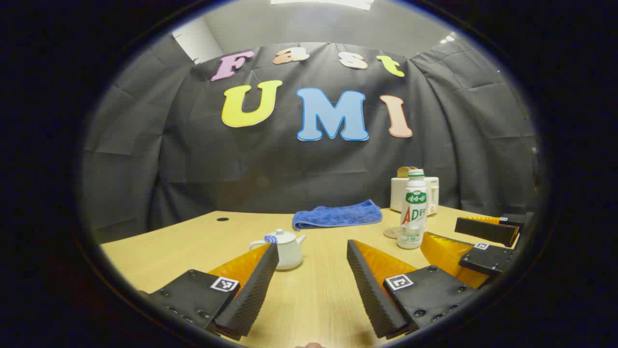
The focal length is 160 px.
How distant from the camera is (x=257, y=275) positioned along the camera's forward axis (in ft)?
0.27

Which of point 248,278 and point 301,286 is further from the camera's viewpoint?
point 301,286

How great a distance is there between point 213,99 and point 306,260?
0.98 metres

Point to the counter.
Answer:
(169, 241)

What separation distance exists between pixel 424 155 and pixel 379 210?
530 mm

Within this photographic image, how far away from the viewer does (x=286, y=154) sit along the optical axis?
0.72 meters

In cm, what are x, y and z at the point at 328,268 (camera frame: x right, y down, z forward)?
(3.2, 20.3, 25.7)

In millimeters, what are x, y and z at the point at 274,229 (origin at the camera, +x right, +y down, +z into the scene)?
(-129, 206, 503)

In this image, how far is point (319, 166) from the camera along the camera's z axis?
0.73 metres

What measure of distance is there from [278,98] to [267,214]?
26.37 inches

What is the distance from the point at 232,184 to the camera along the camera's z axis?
27.93 inches

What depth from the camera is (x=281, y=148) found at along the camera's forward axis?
28.14 inches

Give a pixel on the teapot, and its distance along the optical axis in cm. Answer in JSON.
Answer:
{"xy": [285, 249], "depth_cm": 24.7}

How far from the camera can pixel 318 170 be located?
73.1 cm

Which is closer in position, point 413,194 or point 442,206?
point 413,194

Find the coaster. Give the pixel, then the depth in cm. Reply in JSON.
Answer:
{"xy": [392, 232], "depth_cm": 39.9}

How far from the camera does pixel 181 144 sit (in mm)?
626

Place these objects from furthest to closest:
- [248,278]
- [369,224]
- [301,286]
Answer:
[369,224] → [301,286] → [248,278]

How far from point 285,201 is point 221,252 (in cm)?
45.2

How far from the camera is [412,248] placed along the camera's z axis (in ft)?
0.89
